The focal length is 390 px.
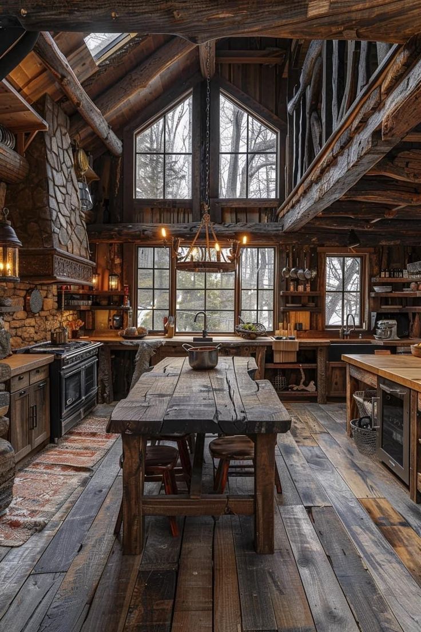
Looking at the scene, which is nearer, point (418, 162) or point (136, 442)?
point (136, 442)

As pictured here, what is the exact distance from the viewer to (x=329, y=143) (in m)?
3.71

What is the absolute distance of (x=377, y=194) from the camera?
4.20 metres

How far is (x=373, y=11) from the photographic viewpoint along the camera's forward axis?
1844 millimetres

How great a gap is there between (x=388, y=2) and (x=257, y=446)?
237cm

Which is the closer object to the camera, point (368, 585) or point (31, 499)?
point (368, 585)

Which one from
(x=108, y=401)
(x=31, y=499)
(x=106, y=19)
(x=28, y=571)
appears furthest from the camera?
(x=108, y=401)

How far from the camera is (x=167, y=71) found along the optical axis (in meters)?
6.22

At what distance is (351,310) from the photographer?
6.77 metres

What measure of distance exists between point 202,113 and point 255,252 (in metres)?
2.55

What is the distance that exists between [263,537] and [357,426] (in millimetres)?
2225

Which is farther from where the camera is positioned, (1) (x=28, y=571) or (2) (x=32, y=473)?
(2) (x=32, y=473)

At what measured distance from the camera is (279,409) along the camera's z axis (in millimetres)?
2480

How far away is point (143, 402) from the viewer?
260 cm

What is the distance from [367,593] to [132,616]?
3.87 feet

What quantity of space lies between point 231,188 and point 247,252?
113 cm

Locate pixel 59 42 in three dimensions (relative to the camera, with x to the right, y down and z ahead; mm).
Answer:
(-1647, -2991, 4289)

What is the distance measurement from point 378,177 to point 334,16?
2.75 meters

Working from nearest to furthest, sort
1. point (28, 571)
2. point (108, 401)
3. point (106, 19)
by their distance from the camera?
point (106, 19), point (28, 571), point (108, 401)

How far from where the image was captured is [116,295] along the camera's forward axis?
6582 millimetres

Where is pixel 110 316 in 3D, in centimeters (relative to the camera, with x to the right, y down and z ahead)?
(-167, 0, 658)

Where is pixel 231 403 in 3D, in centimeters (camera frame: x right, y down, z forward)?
(14, 57, 255)

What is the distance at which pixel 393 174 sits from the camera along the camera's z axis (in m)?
3.55
